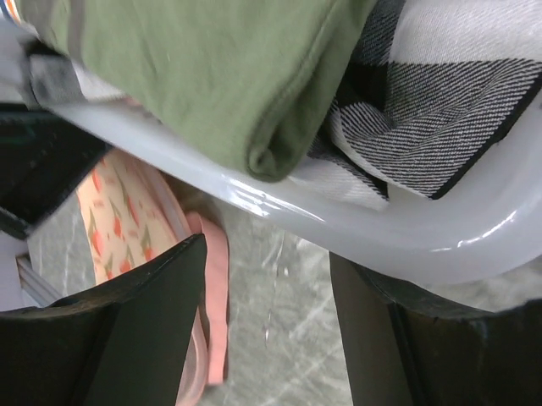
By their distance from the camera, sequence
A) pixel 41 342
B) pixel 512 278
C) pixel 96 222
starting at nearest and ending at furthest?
pixel 41 342
pixel 512 278
pixel 96 222

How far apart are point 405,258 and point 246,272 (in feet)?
0.644

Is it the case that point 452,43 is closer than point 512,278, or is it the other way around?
point 452,43

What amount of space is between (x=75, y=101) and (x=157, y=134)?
0.190 feet

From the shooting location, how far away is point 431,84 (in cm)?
7.7

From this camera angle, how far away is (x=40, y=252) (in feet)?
1.811

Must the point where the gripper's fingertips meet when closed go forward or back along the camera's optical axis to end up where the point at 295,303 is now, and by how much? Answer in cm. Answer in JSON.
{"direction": "forward", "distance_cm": 10.7}

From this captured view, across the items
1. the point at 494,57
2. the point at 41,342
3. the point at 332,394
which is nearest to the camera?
the point at 41,342

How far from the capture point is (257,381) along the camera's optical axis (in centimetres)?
30.9

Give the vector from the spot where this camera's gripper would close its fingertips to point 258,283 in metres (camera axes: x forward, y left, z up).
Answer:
(0.125, 0.010, -0.050)

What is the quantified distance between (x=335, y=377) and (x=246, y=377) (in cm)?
10.5

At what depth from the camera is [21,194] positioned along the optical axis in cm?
17.7

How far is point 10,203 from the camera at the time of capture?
17.3 cm

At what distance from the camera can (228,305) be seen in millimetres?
305

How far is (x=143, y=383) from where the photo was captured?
0.083m

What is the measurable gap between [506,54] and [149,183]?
240 millimetres

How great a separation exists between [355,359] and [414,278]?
3.0 cm

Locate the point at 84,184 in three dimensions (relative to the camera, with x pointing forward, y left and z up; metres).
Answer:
(0.343, 0.201, 0.017)

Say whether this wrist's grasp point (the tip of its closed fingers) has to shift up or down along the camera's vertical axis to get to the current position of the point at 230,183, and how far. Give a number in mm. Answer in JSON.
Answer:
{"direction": "up", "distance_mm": 25}

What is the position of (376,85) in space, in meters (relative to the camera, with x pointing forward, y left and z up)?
(0.085, -0.025, 0.030)

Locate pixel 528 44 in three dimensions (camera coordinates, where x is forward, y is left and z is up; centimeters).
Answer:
(6.7, -5.1, 3.2)

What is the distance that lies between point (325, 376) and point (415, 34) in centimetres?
25.4

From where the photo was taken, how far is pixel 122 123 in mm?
147

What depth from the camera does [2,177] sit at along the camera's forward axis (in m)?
0.171

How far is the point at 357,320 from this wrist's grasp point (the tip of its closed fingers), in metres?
0.064

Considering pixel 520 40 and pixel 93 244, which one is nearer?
pixel 520 40
